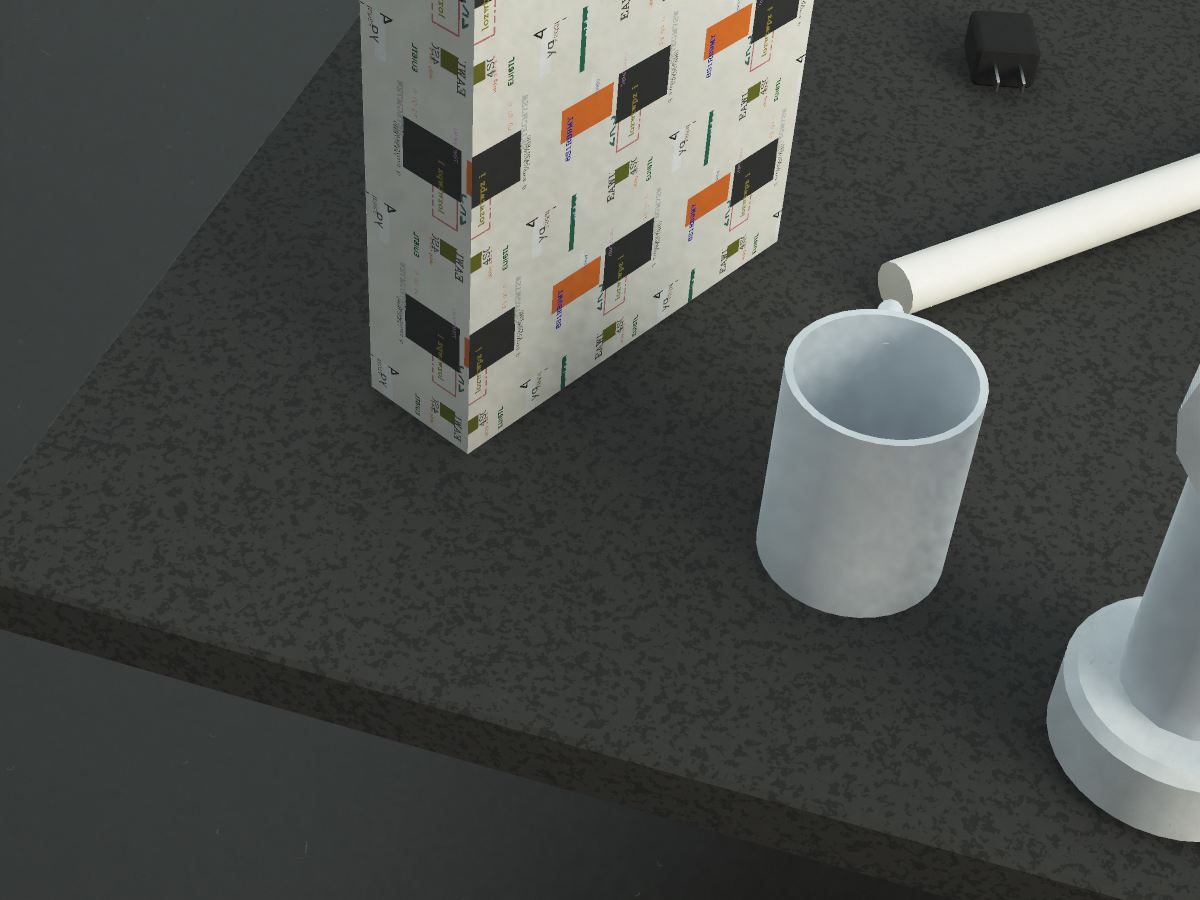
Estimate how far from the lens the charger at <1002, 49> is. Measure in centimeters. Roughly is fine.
98

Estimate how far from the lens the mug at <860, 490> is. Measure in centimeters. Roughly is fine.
68

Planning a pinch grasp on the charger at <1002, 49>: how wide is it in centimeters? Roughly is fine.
4

